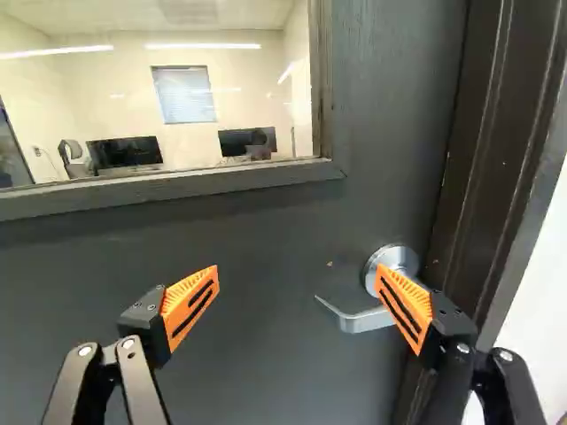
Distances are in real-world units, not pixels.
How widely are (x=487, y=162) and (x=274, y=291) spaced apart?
280 millimetres

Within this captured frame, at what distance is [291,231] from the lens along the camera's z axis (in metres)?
0.249

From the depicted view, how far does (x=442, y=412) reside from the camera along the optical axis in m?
0.076

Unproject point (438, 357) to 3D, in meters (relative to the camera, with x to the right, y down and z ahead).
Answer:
(0.077, 0.071, 0.107)

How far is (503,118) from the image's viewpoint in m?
0.199

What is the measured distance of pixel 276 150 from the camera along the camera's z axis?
232 mm

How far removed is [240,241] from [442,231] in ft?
0.855

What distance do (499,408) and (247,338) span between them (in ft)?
0.858

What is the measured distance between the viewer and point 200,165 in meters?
0.221

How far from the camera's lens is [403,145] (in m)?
0.243

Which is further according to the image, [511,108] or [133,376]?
[511,108]

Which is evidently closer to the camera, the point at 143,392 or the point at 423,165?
the point at 143,392

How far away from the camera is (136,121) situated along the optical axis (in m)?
0.197

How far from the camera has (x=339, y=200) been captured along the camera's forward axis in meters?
0.249

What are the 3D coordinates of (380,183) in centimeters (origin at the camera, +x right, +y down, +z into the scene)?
(10.8, -4.5, 25.3)

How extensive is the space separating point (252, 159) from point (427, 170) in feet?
0.699

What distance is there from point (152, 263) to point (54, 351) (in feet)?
0.552

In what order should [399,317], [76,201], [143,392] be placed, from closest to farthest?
[143,392]
[399,317]
[76,201]

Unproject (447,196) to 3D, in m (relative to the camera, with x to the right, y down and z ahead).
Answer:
(0.198, -0.031, 0.263)

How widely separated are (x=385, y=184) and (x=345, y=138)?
79 mm

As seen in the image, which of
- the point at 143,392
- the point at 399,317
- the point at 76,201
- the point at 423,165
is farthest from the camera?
the point at 423,165

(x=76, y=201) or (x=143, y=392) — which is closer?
(x=143, y=392)

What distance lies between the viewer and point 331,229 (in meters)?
0.260
